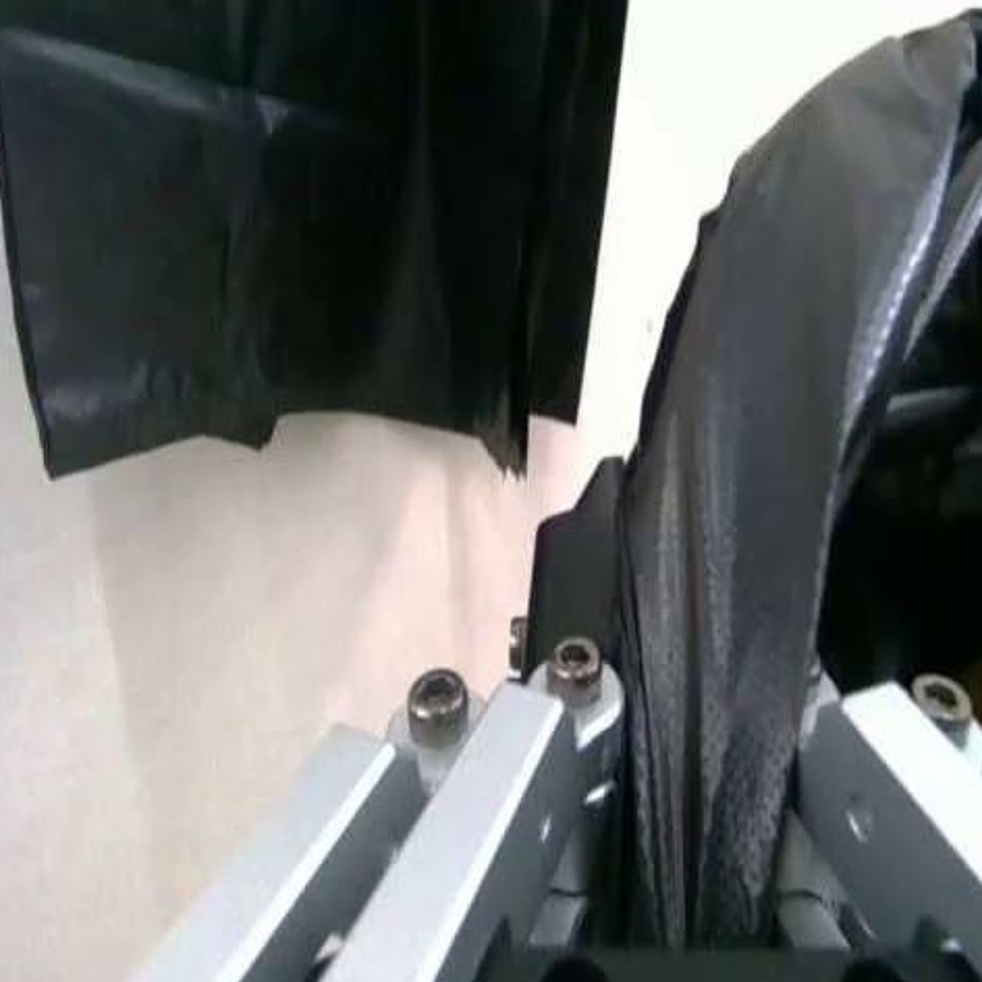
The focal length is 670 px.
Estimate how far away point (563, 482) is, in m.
0.487
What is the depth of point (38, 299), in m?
0.236
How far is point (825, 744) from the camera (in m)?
0.083
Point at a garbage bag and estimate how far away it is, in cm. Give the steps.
Pixel: (281, 206)
Endpoints: (7, 237), (596, 237)
Span in pixels = 596 − 7 = 589 px
True span ≈ 26.7 cm
Distance from the camera = focal length × true span ÷ span in pixels = 670 × 26.7 ÷ 589 = 30.4 cm
